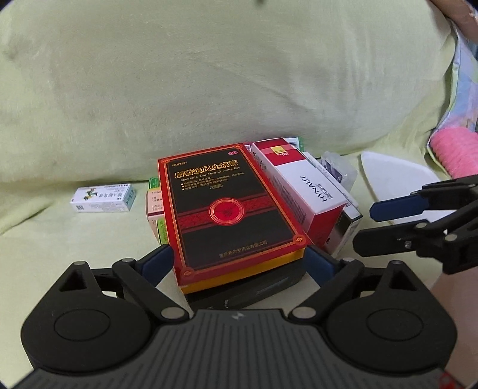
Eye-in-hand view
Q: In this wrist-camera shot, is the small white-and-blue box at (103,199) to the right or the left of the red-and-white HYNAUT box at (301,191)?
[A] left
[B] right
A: [A]
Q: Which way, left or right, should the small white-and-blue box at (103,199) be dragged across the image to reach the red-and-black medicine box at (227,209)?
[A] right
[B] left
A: [A]
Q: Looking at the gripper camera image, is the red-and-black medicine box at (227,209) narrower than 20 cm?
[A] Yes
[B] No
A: [A]
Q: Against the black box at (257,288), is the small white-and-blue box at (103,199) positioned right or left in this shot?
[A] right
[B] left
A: [B]
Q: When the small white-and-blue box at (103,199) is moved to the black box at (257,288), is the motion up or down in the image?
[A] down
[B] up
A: [A]
